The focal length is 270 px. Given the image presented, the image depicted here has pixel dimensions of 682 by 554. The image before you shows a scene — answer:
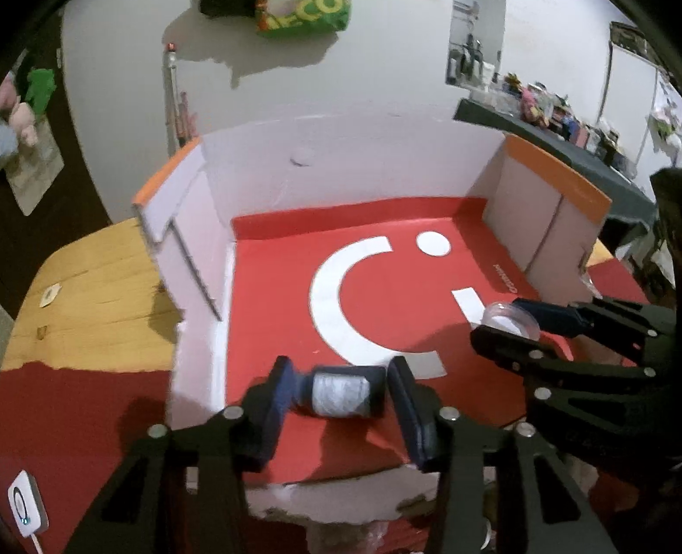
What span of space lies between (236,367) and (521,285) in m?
0.238

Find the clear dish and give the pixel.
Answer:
(508, 318)

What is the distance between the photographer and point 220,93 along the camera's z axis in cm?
80.9

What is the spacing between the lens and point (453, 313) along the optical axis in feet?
0.597

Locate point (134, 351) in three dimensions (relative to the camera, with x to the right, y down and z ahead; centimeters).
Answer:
(-16.7, 5.7, 16.0)

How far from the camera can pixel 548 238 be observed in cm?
17.9

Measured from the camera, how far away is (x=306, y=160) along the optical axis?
0.632ft

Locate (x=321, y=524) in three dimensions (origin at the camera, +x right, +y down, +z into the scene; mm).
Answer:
(-9, 115, 84)

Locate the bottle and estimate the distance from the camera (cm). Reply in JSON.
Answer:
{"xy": [339, 392], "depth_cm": 11.6}

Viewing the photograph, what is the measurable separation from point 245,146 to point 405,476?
23.2cm

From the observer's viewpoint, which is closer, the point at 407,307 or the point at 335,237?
the point at 407,307

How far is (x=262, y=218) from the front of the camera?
21.3cm

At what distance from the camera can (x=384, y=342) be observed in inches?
6.53

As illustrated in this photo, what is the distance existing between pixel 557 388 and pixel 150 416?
0.738 ft

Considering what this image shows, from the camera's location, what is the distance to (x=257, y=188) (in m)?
0.196

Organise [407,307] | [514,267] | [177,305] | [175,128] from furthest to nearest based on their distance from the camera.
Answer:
[175,128] → [514,267] → [407,307] → [177,305]

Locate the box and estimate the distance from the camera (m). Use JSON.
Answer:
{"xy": [339, 168], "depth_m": 0.204}

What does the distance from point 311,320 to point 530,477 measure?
15.5 centimetres

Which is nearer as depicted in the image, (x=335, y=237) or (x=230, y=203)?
(x=230, y=203)

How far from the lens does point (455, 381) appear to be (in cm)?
14.4
